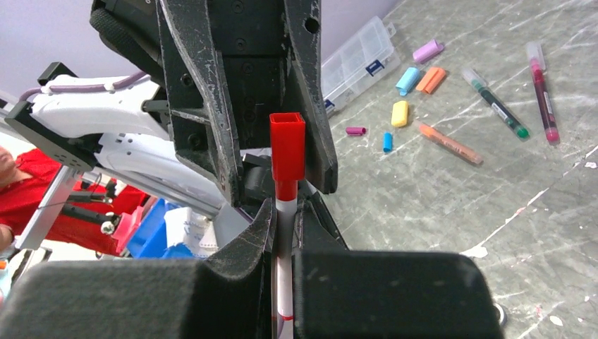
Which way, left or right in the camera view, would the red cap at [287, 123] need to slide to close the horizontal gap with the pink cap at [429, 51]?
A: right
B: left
A
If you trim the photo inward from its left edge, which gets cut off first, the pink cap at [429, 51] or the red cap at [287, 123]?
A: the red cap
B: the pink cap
A
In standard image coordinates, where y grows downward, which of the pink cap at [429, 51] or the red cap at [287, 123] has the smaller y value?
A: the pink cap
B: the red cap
A
